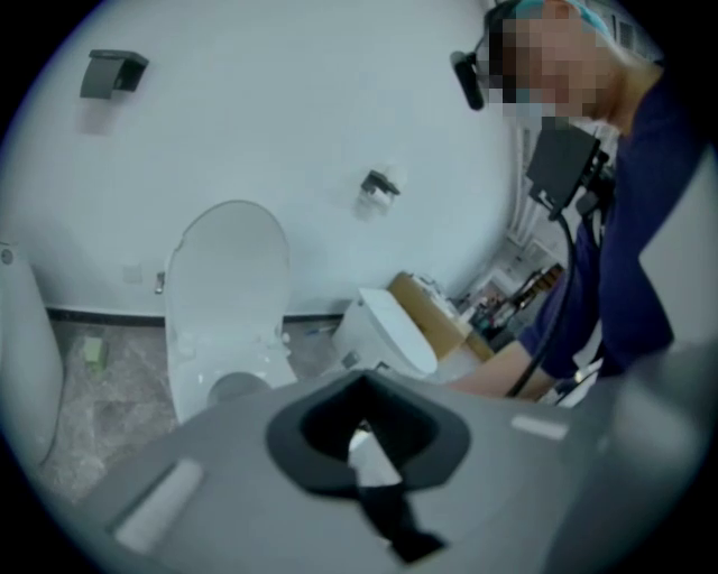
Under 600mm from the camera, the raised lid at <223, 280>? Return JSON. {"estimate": true}
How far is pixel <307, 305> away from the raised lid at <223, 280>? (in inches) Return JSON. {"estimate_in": 30.7}
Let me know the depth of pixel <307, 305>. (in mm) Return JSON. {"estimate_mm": 1149}
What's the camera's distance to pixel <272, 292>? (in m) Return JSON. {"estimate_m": 0.494}
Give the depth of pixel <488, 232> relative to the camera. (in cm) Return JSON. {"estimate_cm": 230.6}
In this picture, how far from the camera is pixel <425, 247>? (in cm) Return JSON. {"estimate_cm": 150.2}
